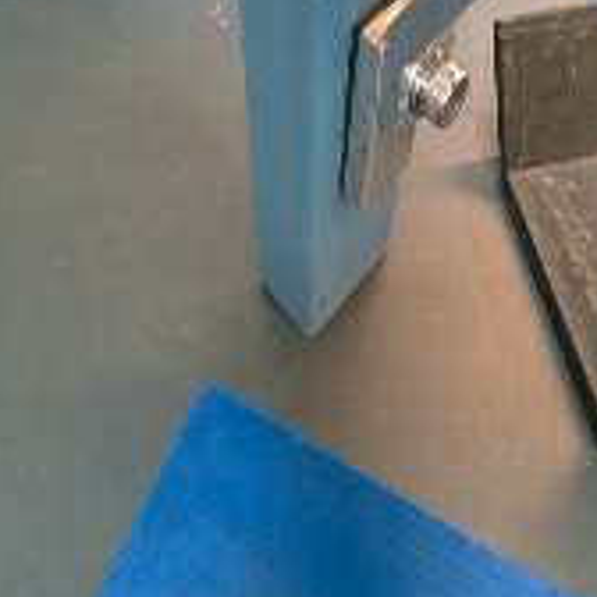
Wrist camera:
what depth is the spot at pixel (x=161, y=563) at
around 10.5 cm
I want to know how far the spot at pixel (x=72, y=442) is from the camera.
around 17.0 cm
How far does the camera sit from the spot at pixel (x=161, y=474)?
around 11.1 cm
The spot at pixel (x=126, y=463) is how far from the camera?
around 16.6 cm
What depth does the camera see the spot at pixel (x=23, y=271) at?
around 19.7 cm
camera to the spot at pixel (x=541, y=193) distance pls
around 19.3 cm
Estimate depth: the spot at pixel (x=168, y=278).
around 19.3 cm
